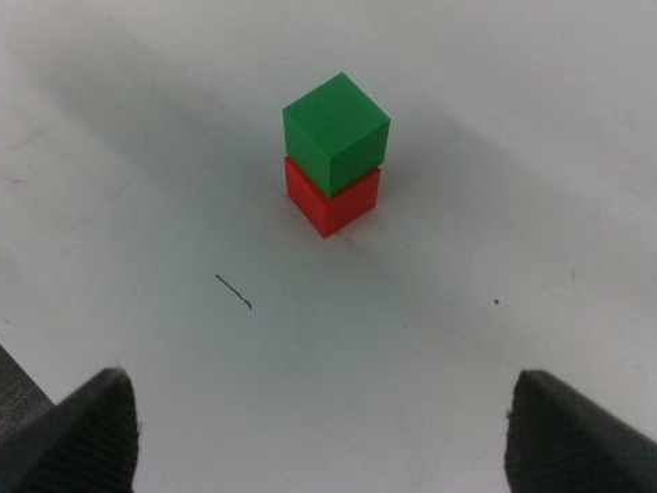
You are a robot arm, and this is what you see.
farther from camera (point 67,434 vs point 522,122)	Point 522,122
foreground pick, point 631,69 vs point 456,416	Point 456,416
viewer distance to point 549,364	0.428 metres
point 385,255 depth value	0.462 metres
